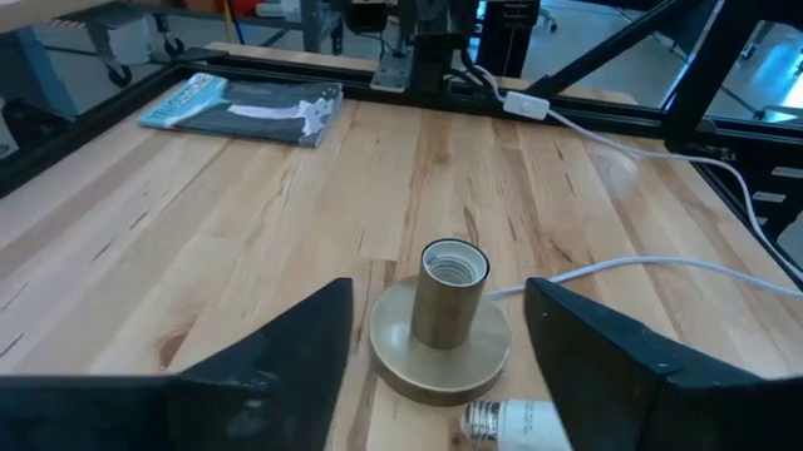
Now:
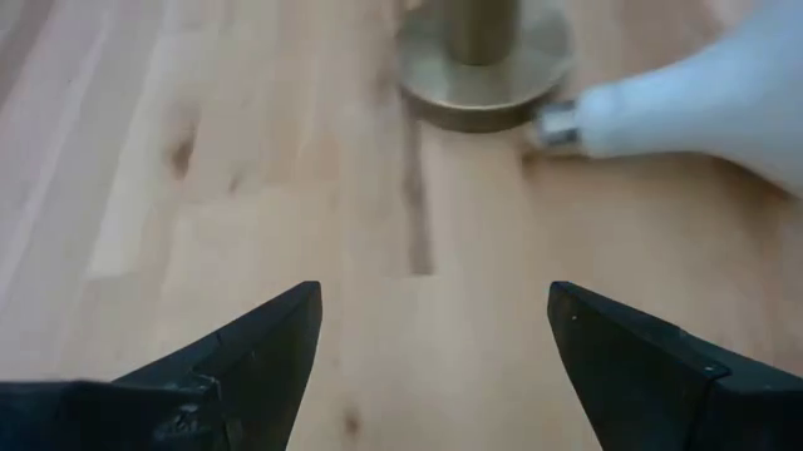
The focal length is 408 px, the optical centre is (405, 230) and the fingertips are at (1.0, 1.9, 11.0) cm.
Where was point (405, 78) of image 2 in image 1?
[375, 339]
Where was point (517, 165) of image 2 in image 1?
[447, 443]
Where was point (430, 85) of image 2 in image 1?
[392, 354]
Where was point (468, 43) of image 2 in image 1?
[428, 329]
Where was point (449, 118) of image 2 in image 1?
[401, 385]
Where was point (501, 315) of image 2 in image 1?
out of view
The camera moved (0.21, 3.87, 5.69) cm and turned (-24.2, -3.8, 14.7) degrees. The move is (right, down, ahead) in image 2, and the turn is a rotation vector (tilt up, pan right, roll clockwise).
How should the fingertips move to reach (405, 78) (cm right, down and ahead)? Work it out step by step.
Same point in image 1: (375, 339)
Lens distortion: small
Without the rotation = (375, 339) rotated by (24.2, 3.8, -14.7) degrees = (409, 166)
Shift in y = 166 - 78 = 88 px
Pixels from centre = 166 - 230 = -64 px
Depth = (focal length · move down - pixels from centre · move ahead) / shift = (408 · 3.87 - (-64) · 5.69) / 88 = (1578.96 - (-364.16)) / 88 = 1943.12 / 88 = 22.1 cm
Right of the camera = (x - centre x) · depth / focal length = (405 - 405) · 22.1 / 408 = 0.0 cm
Down from the camera = (y - centre y) · depth / focal length = (78 - 230) · 22.1 / 408 = -8.2 cm
Offset = (right, down, depth) - fingertips = (0.0, -8.2, 22.1) - (1.0, 1.9, 11.0) = (-1.0, -10.1, 11.1) cm
Is that point where the fingertips would close? no
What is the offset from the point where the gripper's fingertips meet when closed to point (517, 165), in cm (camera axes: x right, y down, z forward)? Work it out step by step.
Same point in image 1: (447, 443)
Lens distortion: small
Without the rotation = (447, 443) rotated by (24.2, 3.8, -14.7) degrees = (496, 238)
Shift in y = 238 - 165 = 73 px
Pixels from centre = 238 - 230 = 8 px
Depth = (focal length · move down - pixels from centre · move ahead) / shift = (408 · 3.87 - 8 · 5.69) / 73 = (1578.96 - 45.52) / 73 = 1533.44 / 73 = 21.0 cm
Right of the camera = (x - centre x) · depth / focal length = (517 - 405) · 21.0 / 408 = 5.8 cm
Down from the camera = (y - centre y) · depth / focal length = (165 - 230) · 21.0 / 408 = -3.3 cm
Offset = (right, down, depth) - fingertips = (5.8, -3.3, 21.0) - (1.0, 1.9, 11.0) = (4.8, -5.2, 10.0) cm
Is that point where the fingertips would close? no
